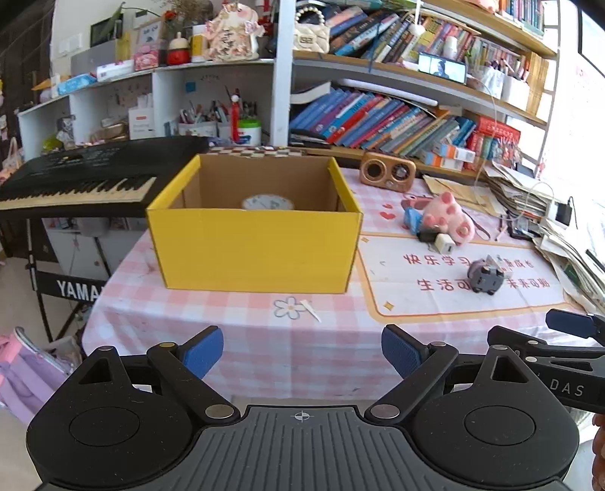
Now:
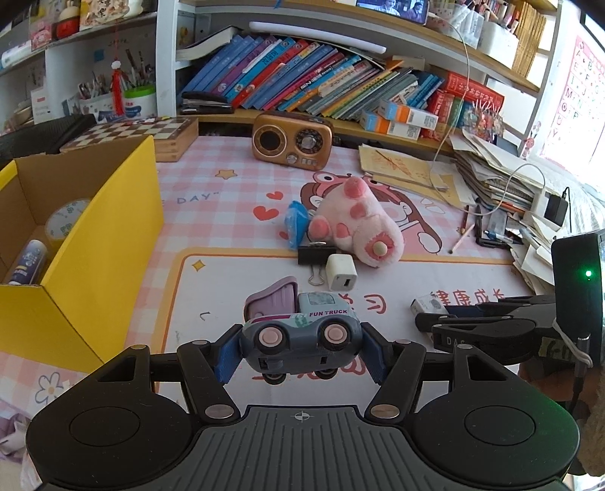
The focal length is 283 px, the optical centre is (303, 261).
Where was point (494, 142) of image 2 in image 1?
[516, 168]
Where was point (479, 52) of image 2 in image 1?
[502, 101]
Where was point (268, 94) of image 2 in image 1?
[354, 136]
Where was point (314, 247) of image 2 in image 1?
[427, 231]
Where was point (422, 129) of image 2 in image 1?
[464, 162]
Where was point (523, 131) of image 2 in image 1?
[536, 158]
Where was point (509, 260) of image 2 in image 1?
[532, 246]
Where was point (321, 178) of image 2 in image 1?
[408, 197]
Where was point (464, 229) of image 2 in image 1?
[502, 228]
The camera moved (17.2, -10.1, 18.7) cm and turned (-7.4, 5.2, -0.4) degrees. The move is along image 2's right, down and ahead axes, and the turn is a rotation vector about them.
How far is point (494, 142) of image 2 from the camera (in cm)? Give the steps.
Match in image 1: (516, 168)
Lens distortion: too large to triangulate
Depth ~ 60.6 cm
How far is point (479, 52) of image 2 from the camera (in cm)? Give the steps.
Match in image 1: (502, 101)
Lens distortion: too large to triangulate
Depth ~ 41.4 cm
